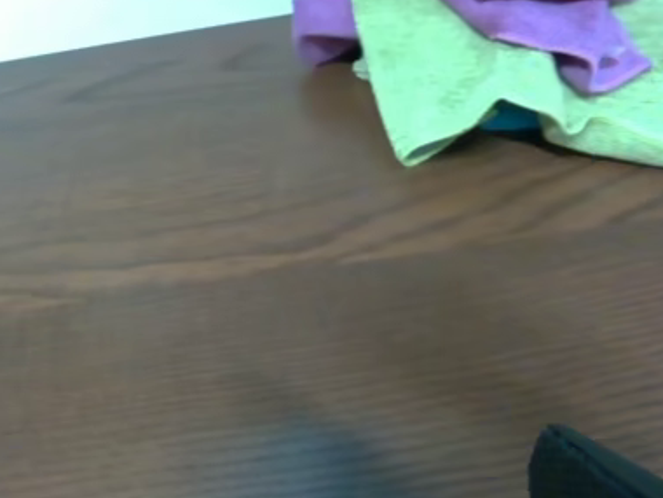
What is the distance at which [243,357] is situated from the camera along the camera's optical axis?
0.265 m

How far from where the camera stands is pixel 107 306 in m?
0.291

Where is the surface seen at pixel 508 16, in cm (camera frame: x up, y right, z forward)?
(14.4, 10.8, 36.9)

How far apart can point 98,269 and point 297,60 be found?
26.7 centimetres

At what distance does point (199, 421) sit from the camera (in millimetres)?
240

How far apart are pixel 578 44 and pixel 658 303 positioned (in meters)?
0.163

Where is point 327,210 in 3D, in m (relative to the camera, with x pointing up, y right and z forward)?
(0.023, -0.004, 0.340)

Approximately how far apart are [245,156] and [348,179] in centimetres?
7.6

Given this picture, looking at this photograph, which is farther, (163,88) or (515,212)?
(163,88)

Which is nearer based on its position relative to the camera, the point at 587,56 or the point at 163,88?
the point at 587,56

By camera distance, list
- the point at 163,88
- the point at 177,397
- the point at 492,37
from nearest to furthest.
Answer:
1. the point at 177,397
2. the point at 492,37
3. the point at 163,88

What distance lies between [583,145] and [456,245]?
0.353 feet

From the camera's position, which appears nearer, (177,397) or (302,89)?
(177,397)

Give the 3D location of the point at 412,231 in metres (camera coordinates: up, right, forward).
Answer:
(0.010, 0.043, 0.323)

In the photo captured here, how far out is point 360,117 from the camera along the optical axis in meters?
0.411

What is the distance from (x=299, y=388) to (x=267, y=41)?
1.212ft

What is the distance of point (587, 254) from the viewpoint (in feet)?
1.000

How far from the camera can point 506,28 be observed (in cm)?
36.6

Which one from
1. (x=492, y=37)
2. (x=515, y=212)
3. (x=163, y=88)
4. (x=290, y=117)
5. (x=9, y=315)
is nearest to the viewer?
(x=9, y=315)

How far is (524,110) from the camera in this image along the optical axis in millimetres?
352

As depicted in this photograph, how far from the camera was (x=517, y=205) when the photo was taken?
13.16 inches

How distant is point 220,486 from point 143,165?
243 mm

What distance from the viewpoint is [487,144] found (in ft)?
1.246
